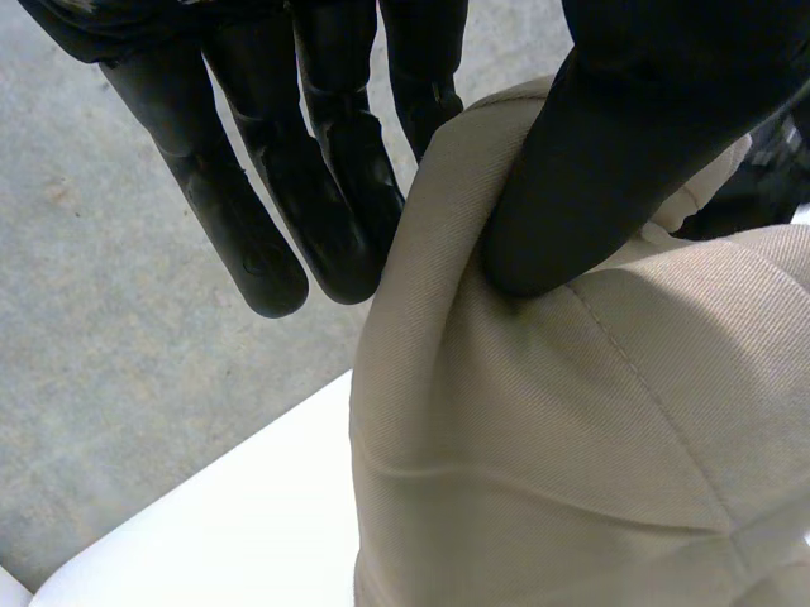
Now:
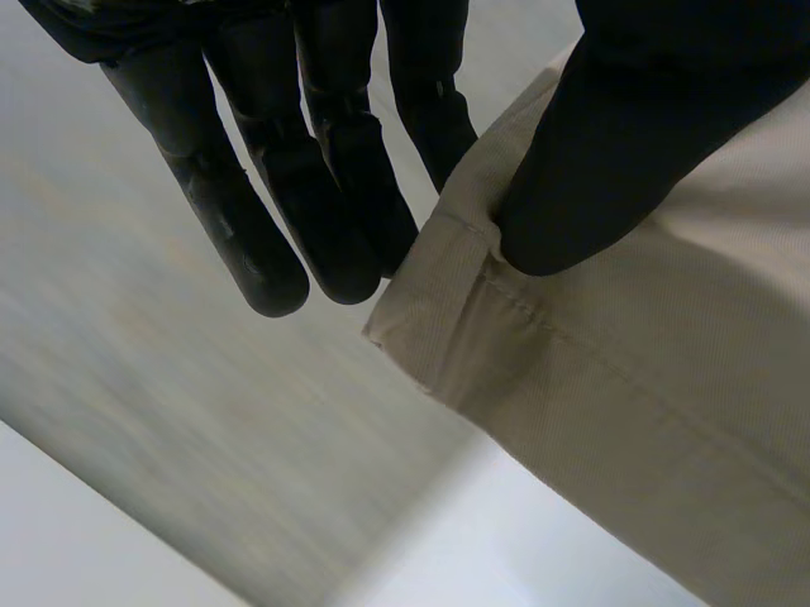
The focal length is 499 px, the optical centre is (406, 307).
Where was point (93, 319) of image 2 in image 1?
out of view
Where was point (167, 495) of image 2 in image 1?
out of view
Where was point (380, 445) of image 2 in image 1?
[179, 450]
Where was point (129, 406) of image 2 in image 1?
out of view
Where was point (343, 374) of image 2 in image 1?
[161, 379]
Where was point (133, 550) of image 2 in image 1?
out of view
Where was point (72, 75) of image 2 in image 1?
out of view
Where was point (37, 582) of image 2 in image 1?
out of view
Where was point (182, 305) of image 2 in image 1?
[14, 281]
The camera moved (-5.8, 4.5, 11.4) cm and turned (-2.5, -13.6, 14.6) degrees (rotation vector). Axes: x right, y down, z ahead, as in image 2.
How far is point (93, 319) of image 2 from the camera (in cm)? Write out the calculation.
Match in image 1: out of view, so can't triangulate
Estimated depth ≈ 56.0 cm
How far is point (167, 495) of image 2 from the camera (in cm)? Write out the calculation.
Match in image 1: out of view, so can't triangulate
Estimated depth ≈ 60.1 cm
